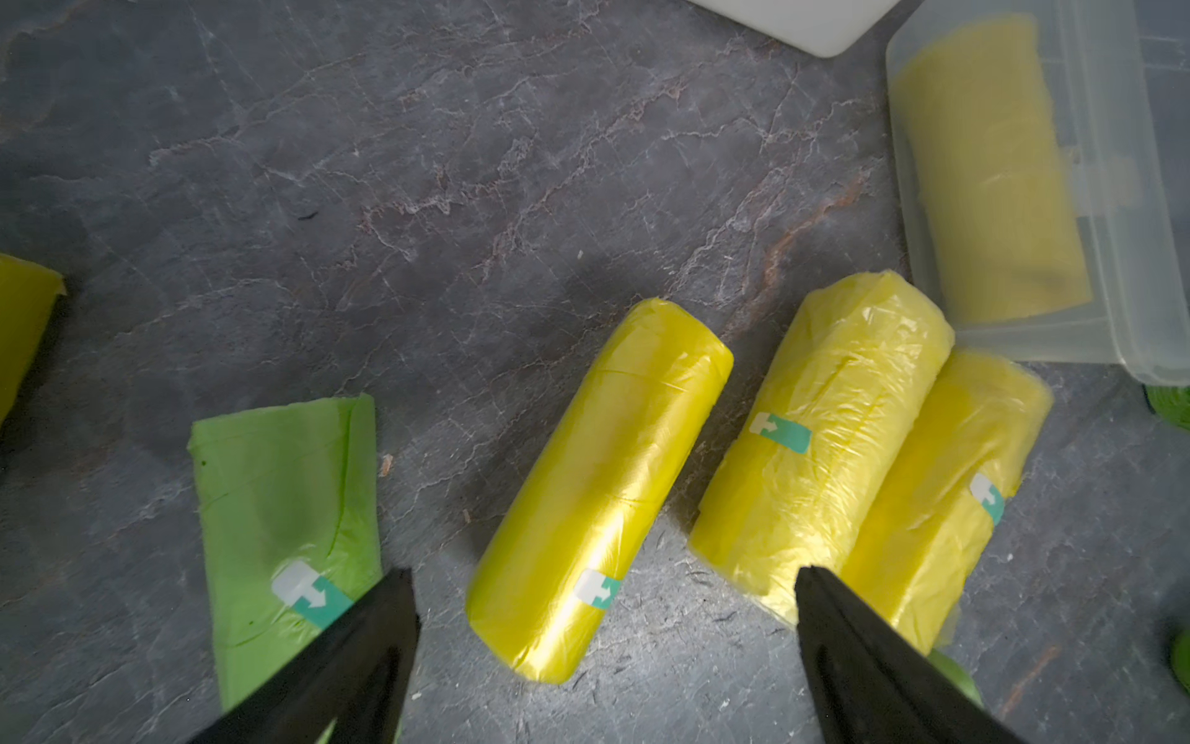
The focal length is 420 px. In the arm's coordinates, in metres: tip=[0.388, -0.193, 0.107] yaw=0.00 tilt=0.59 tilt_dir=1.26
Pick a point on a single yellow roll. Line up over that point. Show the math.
Single yellow roll: at (599, 482)
Going straight down, the gripper lands at: (572, 532)
Gap right in the image ≈ 0.011 m
Gap up in the image ≈ 0.015 m
Image right, in the arm's axes = (cos(yaw), sin(yaw)) = (cos(0.00), sin(0.00)) = (1.000, 0.000)
Image up, in the arm's axes = (-sin(yaw), cos(yaw)) = (0.000, 1.000)
Move = gap right * image right + gap up * image up = 0.011 * (1.000, 0.000) + 0.015 * (0.000, 1.000) = (0.011, 0.015) m
Target = tip + move = (0.388, -0.193) + (0.011, 0.015) = (0.399, -0.178) m
Distance to move = sqrt(0.011^2 + 0.015^2) = 0.019 m
Lined up to begin with (within 0.02 m)? 0.019 < 0.02, so yes
